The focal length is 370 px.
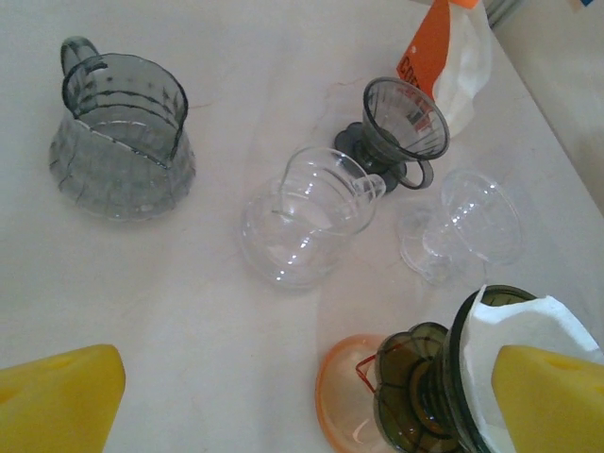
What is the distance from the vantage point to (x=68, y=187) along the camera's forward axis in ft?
0.904

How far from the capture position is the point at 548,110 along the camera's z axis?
0.728 meters

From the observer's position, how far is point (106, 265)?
28.6 cm

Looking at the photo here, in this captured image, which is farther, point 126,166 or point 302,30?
point 302,30

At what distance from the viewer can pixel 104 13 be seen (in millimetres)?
389

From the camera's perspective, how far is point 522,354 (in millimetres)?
83

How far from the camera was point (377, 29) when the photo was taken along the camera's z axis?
23.19 inches

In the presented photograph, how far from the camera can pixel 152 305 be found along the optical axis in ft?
0.942

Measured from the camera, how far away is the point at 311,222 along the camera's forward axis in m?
0.378

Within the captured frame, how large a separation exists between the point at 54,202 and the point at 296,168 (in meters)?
0.224

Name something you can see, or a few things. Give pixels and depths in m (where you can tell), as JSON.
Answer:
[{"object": "dripper", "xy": [420, 387], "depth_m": 0.242}, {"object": "coffee filter", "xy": [519, 326], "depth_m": 0.175}, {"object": "pitcher", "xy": [121, 142]}]

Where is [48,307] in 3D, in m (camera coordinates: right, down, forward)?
(-0.179, 0.057, 0.259)

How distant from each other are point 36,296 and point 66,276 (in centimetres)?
2.2

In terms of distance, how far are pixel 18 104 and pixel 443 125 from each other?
1.329 feet

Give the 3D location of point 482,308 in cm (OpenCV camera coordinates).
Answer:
(8.9, 4.1, 18.3)

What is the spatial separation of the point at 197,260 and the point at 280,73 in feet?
0.871

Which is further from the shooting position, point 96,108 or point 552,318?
point 96,108

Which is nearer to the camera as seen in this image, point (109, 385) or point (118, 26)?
point (109, 385)
